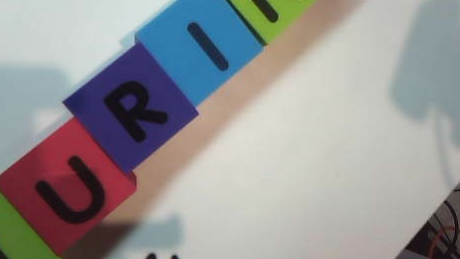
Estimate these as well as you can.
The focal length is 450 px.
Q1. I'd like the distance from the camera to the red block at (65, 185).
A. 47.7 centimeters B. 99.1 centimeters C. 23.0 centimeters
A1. C. 23.0 centimeters

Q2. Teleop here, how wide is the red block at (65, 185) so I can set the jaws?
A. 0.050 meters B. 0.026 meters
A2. A. 0.050 meters

